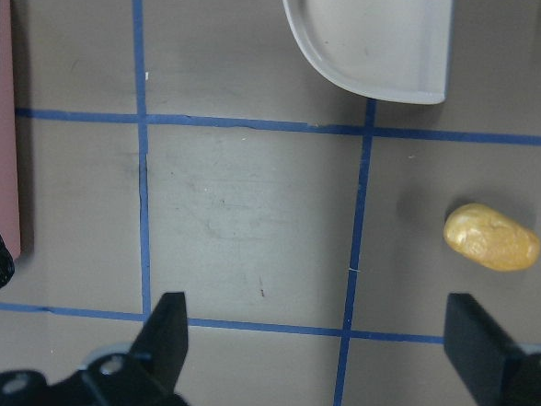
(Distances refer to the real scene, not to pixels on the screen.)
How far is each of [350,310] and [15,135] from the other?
415 millimetres

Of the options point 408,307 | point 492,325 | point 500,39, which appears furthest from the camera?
point 408,307

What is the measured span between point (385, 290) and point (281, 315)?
0.400 ft

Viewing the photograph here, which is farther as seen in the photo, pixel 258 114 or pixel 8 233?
pixel 8 233

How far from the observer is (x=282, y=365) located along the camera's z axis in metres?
0.494

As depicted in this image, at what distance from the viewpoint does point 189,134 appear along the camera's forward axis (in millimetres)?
454

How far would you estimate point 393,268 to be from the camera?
469 mm

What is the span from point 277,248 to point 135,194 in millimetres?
166

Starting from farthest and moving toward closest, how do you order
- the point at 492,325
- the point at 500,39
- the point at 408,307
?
1. the point at 408,307
2. the point at 500,39
3. the point at 492,325

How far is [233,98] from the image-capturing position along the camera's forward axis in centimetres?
44.7

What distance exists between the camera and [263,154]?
45.6 centimetres

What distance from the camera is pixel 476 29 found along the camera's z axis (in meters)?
0.424

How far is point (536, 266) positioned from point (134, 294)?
0.453 meters

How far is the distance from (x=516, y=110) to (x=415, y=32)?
0.440ft

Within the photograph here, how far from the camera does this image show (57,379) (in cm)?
51.5

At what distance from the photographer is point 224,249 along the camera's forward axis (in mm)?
474

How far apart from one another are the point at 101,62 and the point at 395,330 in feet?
1.413

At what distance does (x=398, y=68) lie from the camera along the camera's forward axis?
0.429 metres

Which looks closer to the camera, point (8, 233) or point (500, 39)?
point (500, 39)

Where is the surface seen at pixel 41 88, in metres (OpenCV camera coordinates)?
(-0.240, -0.120, 0.453)

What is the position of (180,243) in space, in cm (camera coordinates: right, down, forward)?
(-10.0, 4.5, 47.5)

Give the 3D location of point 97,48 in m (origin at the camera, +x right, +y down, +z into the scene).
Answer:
(-0.178, -0.159, 0.442)

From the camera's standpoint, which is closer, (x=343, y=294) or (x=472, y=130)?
(x=472, y=130)
